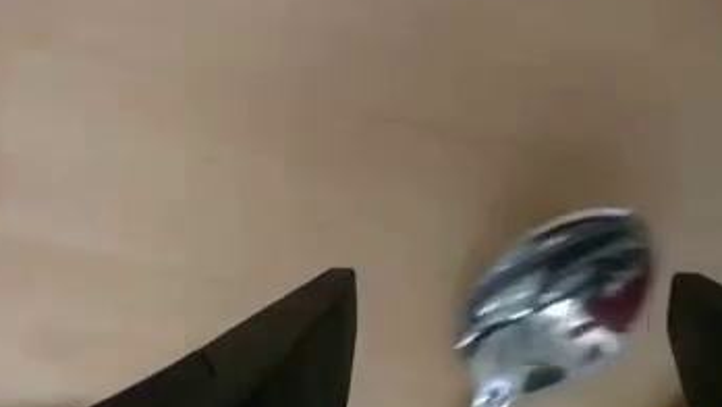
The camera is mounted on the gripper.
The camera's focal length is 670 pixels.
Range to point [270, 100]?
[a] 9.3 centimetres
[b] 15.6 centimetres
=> b
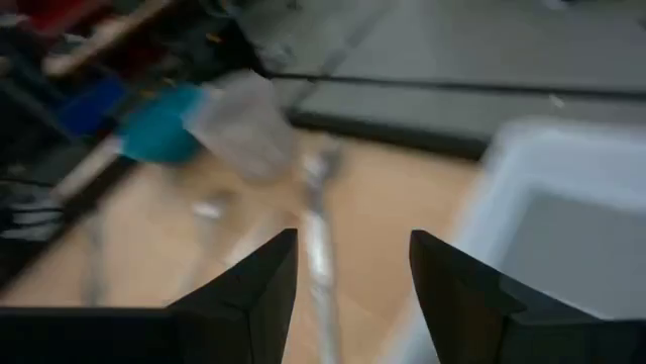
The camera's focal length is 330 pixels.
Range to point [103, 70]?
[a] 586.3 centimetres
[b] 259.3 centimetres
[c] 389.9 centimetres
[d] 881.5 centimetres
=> b
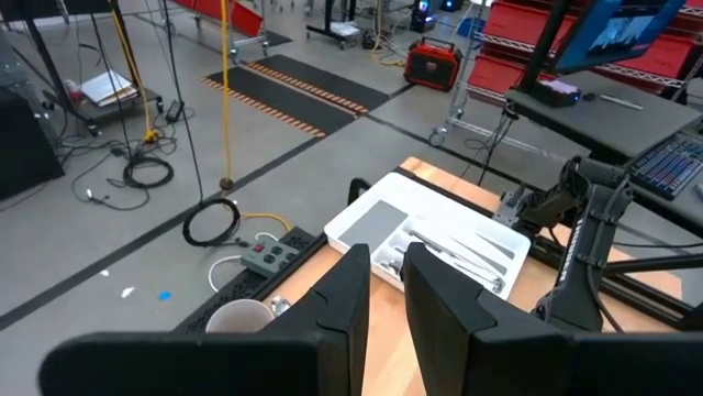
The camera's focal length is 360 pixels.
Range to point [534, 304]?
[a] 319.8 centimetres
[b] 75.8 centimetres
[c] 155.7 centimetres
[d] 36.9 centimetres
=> b
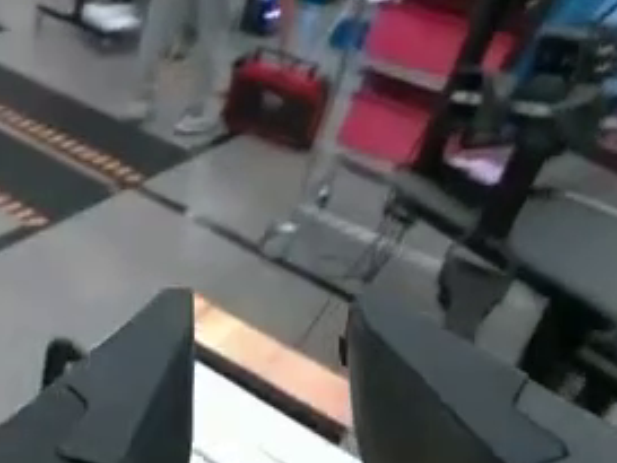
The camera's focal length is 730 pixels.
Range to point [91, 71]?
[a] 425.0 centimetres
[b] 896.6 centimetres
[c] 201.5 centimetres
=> a
